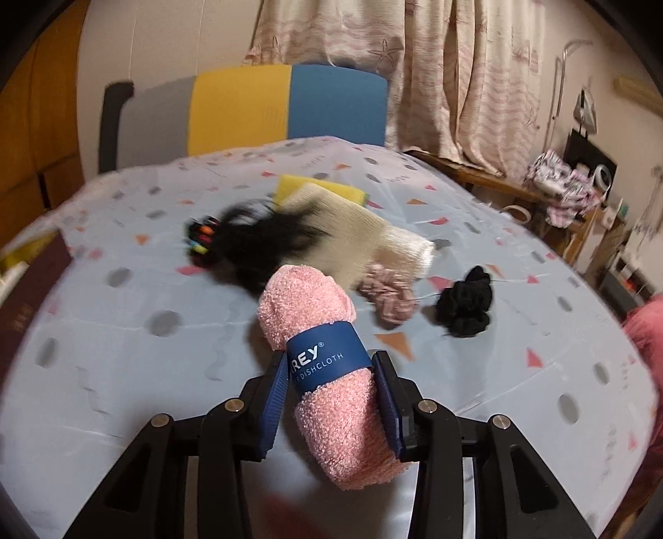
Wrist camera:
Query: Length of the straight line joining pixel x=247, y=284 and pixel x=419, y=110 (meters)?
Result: Around 1.09 meters.
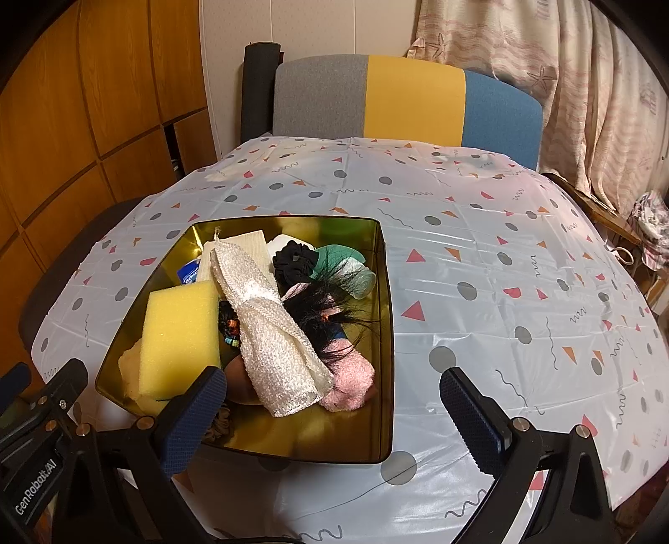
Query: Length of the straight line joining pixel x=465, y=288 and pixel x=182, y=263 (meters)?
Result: Around 0.39 meters.
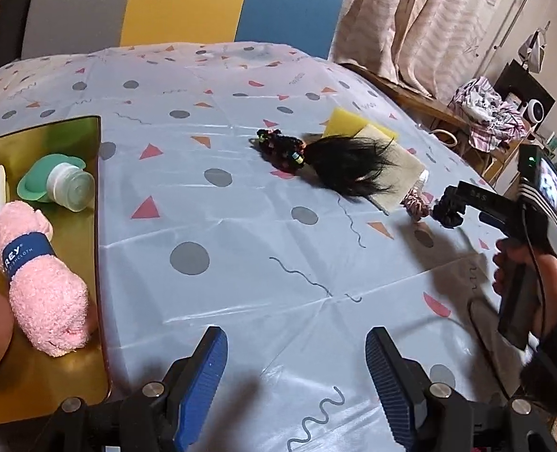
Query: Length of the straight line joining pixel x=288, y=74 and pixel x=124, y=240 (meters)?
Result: Around 0.57 meters.
